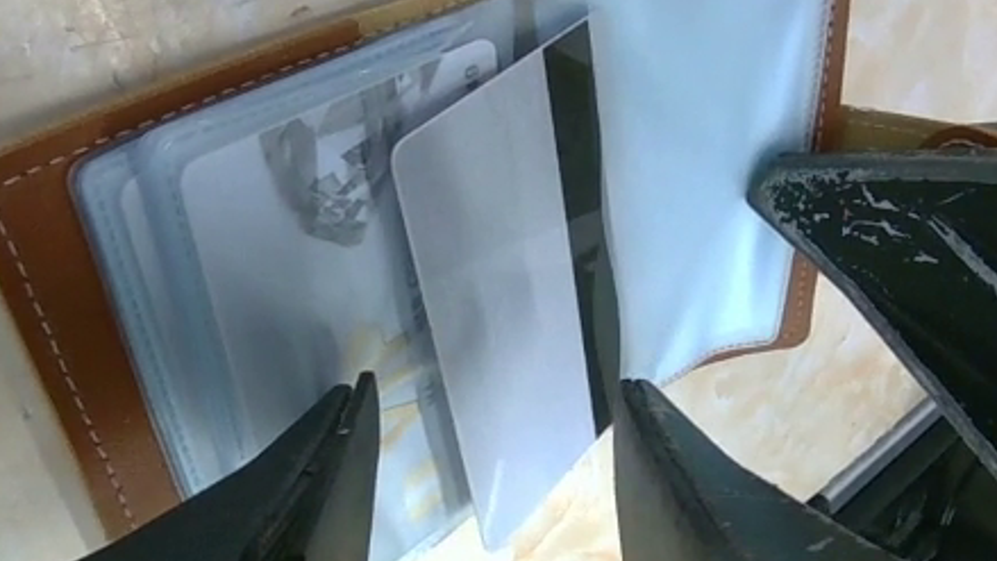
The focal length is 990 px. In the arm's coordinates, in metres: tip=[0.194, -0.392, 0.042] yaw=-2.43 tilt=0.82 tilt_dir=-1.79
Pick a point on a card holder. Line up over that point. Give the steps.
Card holder: at (103, 203)
Going straight down, the gripper lands at: (434, 370)
Gap right in the picture ≈ -0.046 m
Gap up in the picture ≈ 0.037 m
Picture right, in the arm's axes = (cos(yaw), sin(yaw)) = (cos(-2.43), sin(-2.43)) = (-0.757, -0.653)
Picture up, in the arm's axes = (-sin(yaw), cos(yaw)) = (0.653, -0.757)
Move = gap right × picture right + gap up × picture up = -0.046 × (-0.757, -0.653) + 0.037 × (0.653, -0.757) = (0.059, 0.002) m
Goal = tip + move = (0.194, -0.392) + (0.059, 0.002) = (0.253, -0.390) m
Length of the move = √(0.059² + 0.002²) = 0.059 m
Already lined up (within 0.02 m)? 0.059 ≥ 0.02, so no
